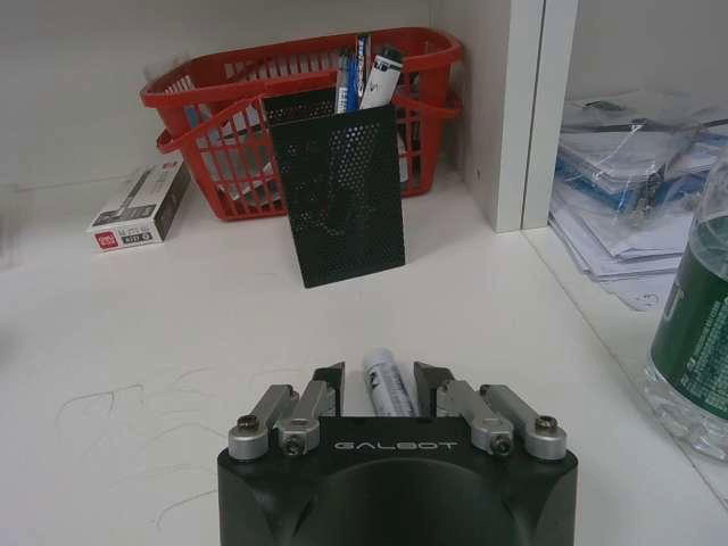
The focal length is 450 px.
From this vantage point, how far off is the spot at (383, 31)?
~448 mm

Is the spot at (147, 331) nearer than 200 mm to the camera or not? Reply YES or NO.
NO

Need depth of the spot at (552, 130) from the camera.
~287 mm

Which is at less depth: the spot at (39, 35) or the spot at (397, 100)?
the spot at (397, 100)

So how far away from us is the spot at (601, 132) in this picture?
~318 mm

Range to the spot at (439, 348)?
~243 mm

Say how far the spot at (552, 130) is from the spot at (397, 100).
~107 mm

